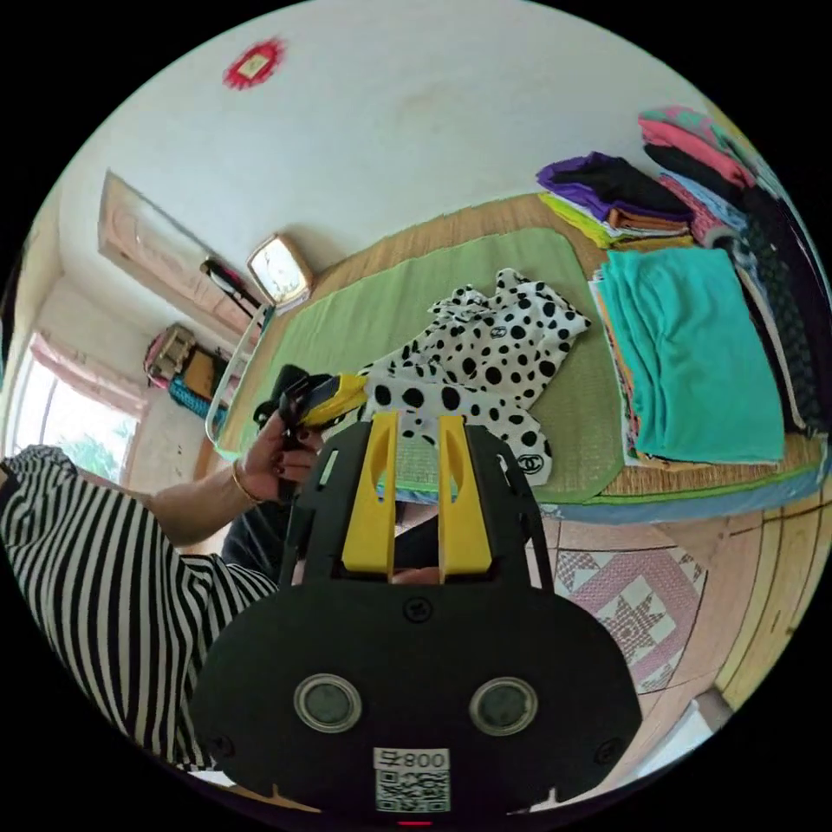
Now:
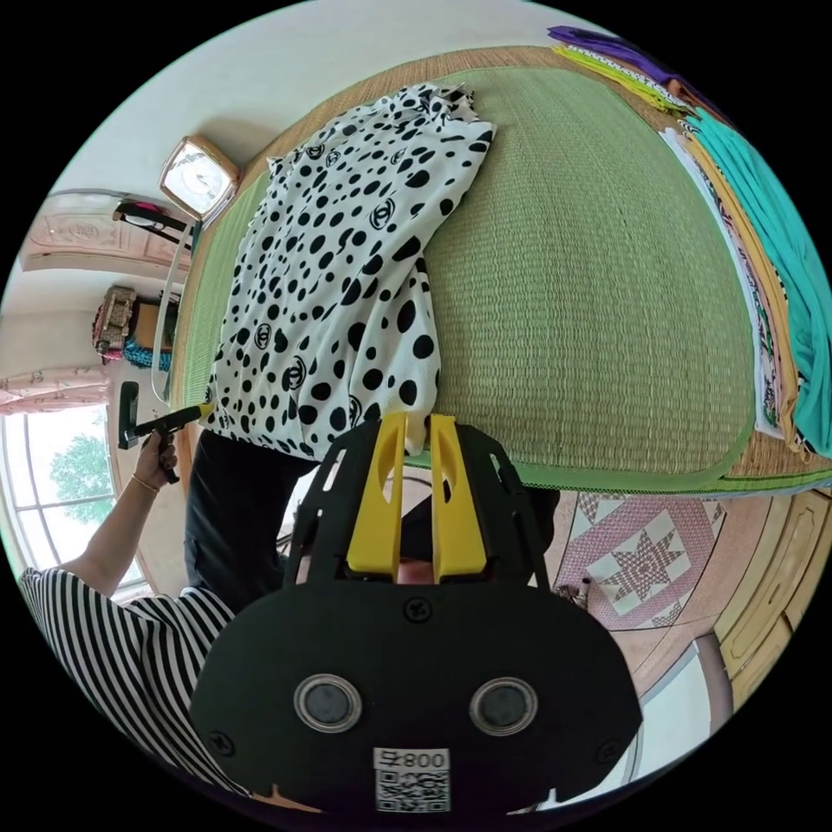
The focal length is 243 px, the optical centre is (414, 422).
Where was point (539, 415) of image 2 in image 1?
hidden
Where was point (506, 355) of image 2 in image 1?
hidden
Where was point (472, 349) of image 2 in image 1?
hidden
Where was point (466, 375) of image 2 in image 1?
hidden
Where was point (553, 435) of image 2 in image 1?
hidden
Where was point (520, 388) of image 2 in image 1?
hidden
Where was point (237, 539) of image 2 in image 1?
[278, 547]
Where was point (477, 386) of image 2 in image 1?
hidden
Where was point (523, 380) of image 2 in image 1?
hidden
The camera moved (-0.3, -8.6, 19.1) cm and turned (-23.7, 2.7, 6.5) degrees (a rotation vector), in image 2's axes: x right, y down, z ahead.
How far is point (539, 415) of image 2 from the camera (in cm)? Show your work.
Same point in image 1: hidden, so can't triangulate
Depth by eye ≈ 14.8 cm
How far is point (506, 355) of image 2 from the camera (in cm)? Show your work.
Same point in image 1: hidden, so can't triangulate
Depth by eye ≈ 15.8 cm
